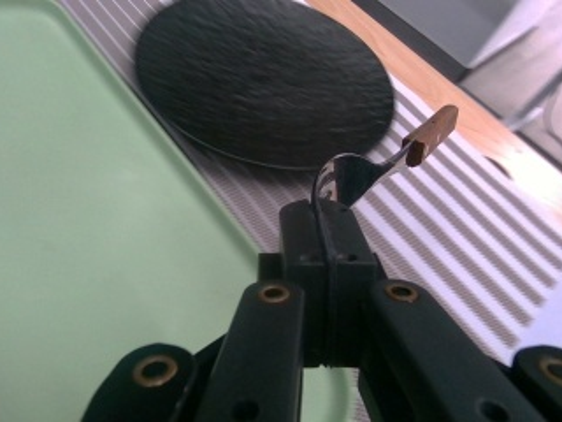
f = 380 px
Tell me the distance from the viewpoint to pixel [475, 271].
~265 millimetres
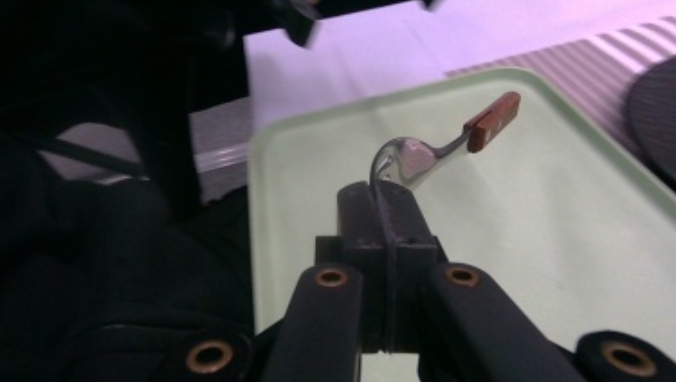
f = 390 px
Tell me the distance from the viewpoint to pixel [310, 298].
~69 millimetres
